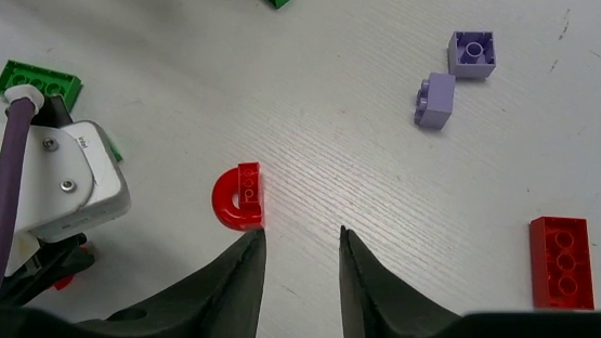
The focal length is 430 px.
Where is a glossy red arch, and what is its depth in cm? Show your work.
Pixel: (238, 197)
Endpoints: (235, 168), (239, 230)
Span in pixels = √((239 - 235)² + (230 - 168)²) = 62 px
True span ≈ 4.8 cm
Distance from the camera = focal length × true span / span in pixels = 430 × 4.8 / 62 = 33.3 cm
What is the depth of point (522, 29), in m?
0.367
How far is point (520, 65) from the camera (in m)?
0.358
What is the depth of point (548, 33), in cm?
36.5
